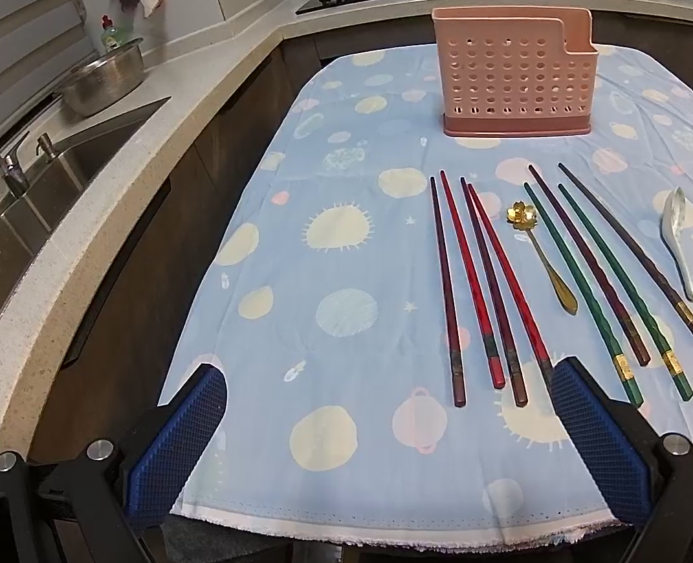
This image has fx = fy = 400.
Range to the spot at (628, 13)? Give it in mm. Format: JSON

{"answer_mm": 657}

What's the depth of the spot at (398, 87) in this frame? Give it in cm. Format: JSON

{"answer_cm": 55.2}

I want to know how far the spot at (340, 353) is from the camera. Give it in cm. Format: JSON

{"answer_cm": 28.8}

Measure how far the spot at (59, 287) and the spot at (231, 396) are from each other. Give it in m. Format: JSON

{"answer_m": 0.223}

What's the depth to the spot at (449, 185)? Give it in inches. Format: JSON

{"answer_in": 14.9}

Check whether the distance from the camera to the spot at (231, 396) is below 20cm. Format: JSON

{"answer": false}

